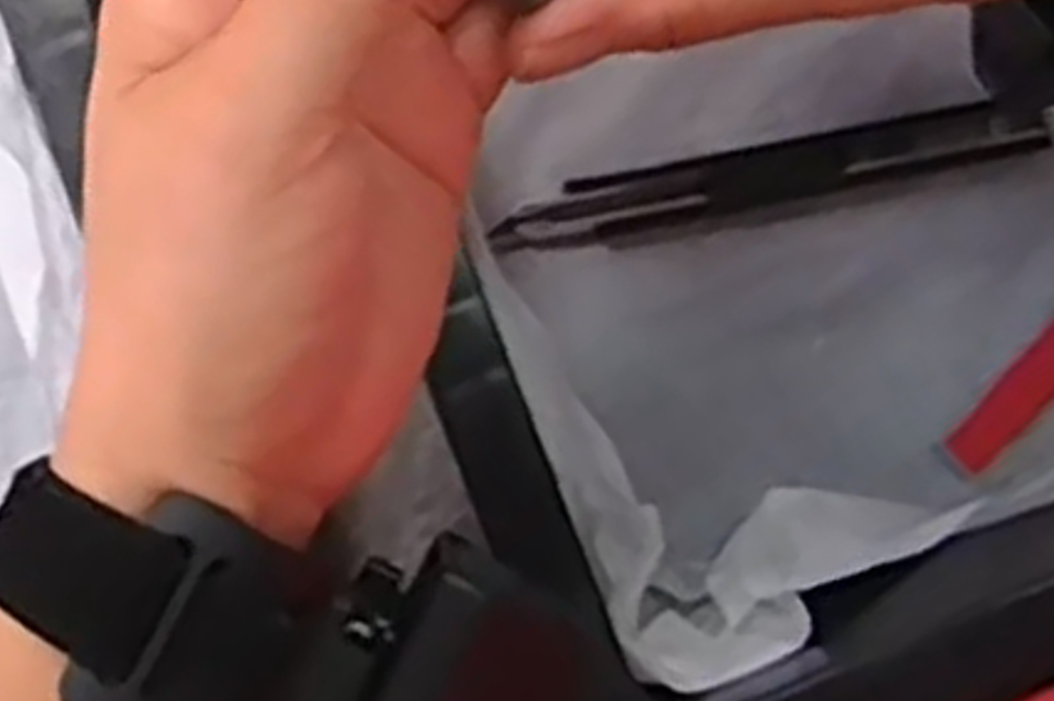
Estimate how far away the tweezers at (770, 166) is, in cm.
41.3
